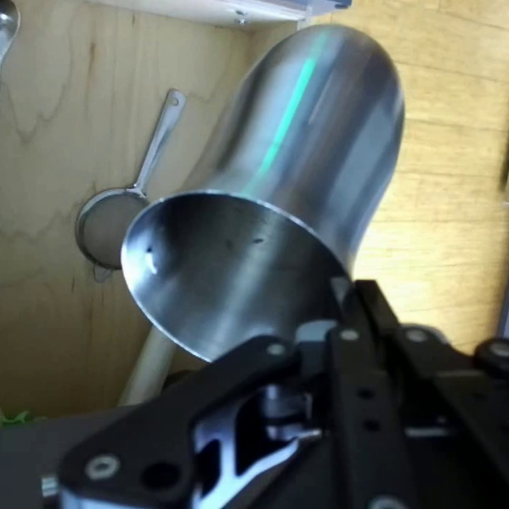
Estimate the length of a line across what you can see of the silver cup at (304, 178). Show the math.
Actual size ≈ 12.3 cm
Opposite edges: (177, 342), (393, 64)
Size in the image = sqrt((393 - 177)^2 + (342 - 64)^2) = 352 px
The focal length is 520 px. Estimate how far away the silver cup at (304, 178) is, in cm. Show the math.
Distance = focal length * actual size / size in the image = 520 * 12.3 / 352 = 18.2 cm
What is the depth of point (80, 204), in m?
0.46
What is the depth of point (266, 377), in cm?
11.1
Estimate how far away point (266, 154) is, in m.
0.15
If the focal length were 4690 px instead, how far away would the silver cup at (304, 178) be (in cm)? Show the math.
Distance = focal length * actual size / size in the image = 4690 * 12.3 / 352 = 163.9 cm
